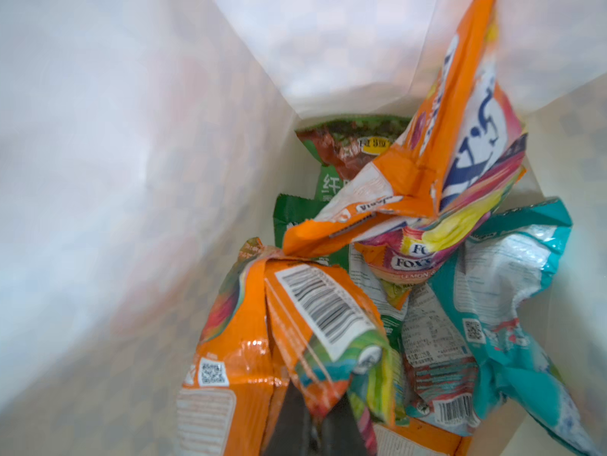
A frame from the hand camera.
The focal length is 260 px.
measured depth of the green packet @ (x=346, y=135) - 20.3 centimetres
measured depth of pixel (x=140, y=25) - 6.9 centimetres
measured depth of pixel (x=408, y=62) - 11.7 centimetres
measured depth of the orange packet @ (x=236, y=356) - 8.1 centimetres
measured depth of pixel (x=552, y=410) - 12.5 centimetres
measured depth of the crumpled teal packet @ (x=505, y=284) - 15.4 centimetres
